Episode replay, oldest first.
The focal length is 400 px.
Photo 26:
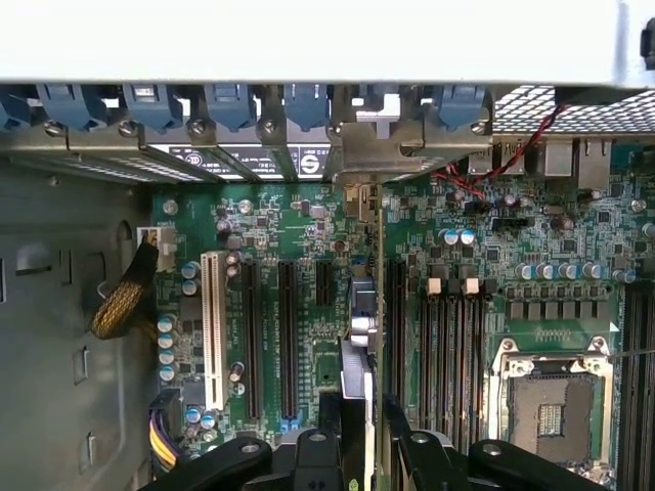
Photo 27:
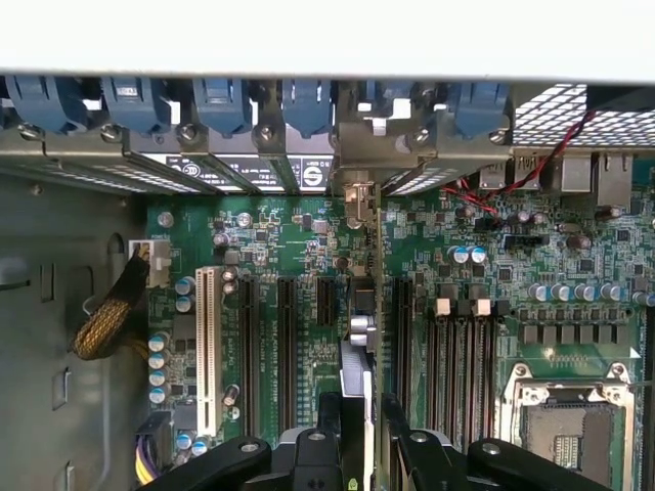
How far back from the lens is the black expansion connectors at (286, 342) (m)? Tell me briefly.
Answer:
About 0.215 meters from the camera.
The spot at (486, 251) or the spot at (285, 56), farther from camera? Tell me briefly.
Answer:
The spot at (486, 251) is more distant.
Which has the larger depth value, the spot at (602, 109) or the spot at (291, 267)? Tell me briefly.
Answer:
It would be the spot at (291, 267).
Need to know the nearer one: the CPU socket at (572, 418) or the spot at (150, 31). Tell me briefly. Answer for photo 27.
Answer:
The spot at (150, 31) is in front.
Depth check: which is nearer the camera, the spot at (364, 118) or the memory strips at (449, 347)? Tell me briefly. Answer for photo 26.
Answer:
The spot at (364, 118), I think.
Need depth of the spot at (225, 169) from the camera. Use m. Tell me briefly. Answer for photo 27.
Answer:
0.135 meters, roughly.
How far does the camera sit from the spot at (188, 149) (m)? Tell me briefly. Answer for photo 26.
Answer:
Close to 0.124 meters.
